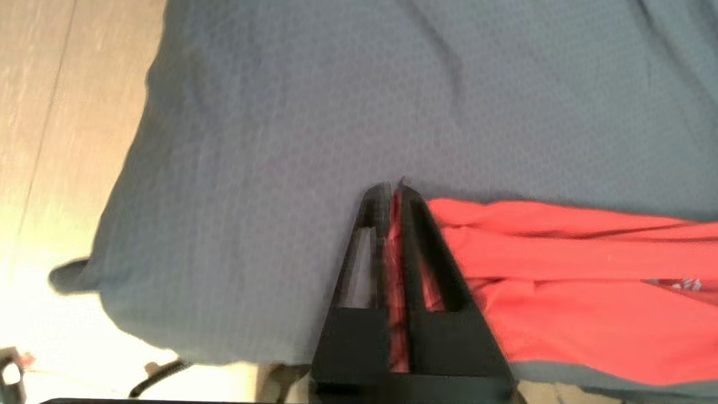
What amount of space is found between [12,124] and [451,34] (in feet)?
2.63

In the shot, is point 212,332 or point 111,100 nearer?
point 212,332

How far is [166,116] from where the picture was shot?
233 mm

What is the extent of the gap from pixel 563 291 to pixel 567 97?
158mm

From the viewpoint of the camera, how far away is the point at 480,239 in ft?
0.84

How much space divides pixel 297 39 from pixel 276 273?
149 mm

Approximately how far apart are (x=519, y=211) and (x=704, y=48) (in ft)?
0.90

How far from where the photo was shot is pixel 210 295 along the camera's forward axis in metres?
0.24

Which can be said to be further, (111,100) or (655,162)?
(111,100)

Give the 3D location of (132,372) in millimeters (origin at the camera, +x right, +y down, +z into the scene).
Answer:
(-431, 325, 696)

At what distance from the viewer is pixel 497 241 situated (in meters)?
0.26

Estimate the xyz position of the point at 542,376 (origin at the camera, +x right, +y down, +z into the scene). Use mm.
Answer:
(175, 166, 350)

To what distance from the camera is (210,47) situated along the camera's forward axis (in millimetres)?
230

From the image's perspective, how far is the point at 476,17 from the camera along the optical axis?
0.28 meters

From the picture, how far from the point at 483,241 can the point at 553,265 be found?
67 millimetres

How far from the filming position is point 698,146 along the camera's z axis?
14.22 inches

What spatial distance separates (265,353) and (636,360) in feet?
1.04

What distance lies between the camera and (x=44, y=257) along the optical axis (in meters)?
0.67

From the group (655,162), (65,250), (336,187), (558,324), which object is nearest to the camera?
(336,187)

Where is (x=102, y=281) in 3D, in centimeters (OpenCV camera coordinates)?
(-16.5, 5.1, 23.6)

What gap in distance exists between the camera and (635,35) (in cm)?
33.4

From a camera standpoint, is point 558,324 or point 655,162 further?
point 655,162

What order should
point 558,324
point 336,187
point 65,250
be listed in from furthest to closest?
point 65,250
point 558,324
point 336,187
